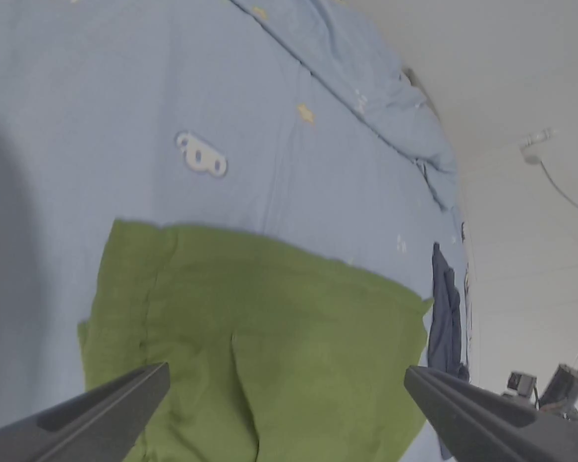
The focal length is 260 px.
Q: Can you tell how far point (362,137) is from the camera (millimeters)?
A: 462 mm
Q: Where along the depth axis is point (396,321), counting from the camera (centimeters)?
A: 34 cm
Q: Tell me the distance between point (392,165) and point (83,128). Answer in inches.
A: 22 in
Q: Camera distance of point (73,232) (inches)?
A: 5 in
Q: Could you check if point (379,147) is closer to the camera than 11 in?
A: No
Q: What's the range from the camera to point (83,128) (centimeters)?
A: 15 cm
